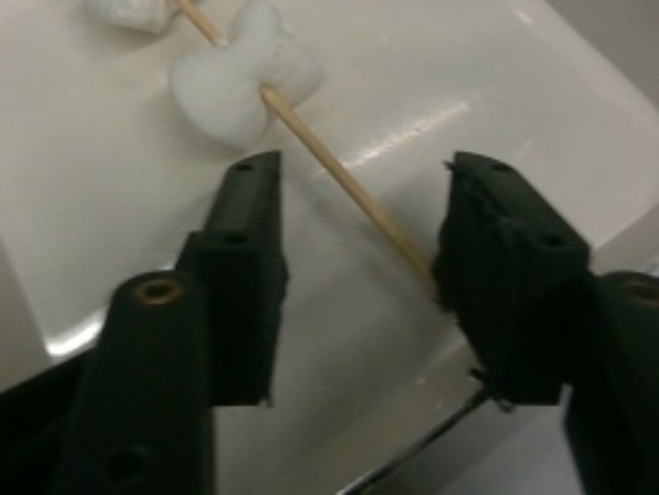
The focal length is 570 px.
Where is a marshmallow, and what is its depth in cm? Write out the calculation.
Position in the image: (218, 77)
Endpoints: (191, 121), (294, 37)
Span in the image = sqrt((294 - 191)^2 + (121 - 37)^2) = 133 px
Real span: about 2.7 cm
Distance = focal length * real span / span in the image = 570 * 2.7 / 133 = 11.6 cm
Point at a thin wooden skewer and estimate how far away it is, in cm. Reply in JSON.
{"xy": [278, 103], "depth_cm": 11.4}
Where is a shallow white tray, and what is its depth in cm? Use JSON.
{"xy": [503, 43], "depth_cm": 13.5}
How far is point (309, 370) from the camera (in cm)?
10.3
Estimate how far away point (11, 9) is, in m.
0.142
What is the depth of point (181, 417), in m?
0.048
